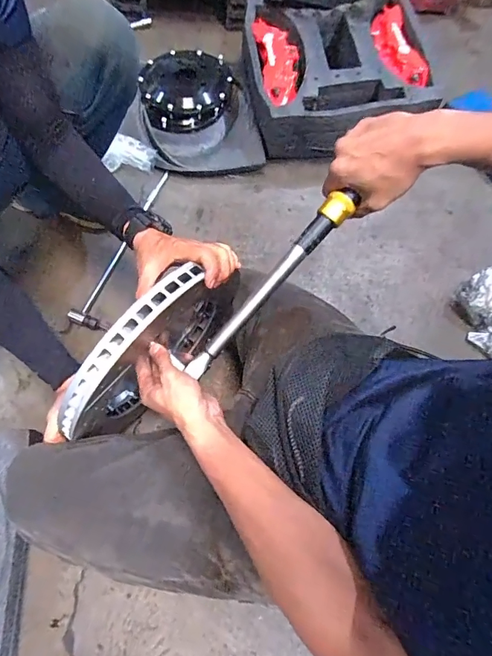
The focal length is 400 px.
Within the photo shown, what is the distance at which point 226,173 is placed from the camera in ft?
3.30

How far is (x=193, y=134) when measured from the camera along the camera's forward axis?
3.427 ft

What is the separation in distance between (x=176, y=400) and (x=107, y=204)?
41.7 centimetres

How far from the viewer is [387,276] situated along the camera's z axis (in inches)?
38.68

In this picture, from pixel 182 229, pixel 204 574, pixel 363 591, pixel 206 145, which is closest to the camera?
pixel 363 591

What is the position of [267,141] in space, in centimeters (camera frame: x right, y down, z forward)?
(4.2, -46.4, 99.5)

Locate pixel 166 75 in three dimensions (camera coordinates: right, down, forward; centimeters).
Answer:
(-21.8, -66.9, 103.0)

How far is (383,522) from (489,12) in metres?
1.64

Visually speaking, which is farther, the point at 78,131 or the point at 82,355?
the point at 82,355

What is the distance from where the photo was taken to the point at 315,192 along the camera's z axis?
3.460 feet

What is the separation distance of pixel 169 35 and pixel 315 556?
142.7 centimetres

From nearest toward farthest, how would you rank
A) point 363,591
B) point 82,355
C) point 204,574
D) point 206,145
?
point 363,591 < point 204,574 < point 82,355 < point 206,145

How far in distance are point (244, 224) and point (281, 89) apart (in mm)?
325

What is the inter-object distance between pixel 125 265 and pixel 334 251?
0.49 meters

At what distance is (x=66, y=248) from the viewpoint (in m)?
0.87

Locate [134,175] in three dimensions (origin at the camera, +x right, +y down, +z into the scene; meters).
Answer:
(-0.292, -0.392, 0.987)

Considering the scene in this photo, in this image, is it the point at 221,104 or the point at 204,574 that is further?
the point at 221,104

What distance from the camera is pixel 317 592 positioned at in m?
0.34

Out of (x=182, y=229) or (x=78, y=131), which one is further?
(x=182, y=229)

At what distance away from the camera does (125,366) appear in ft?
1.64

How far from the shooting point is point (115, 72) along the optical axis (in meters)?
0.62

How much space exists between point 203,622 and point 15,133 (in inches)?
34.48

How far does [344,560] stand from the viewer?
359 millimetres
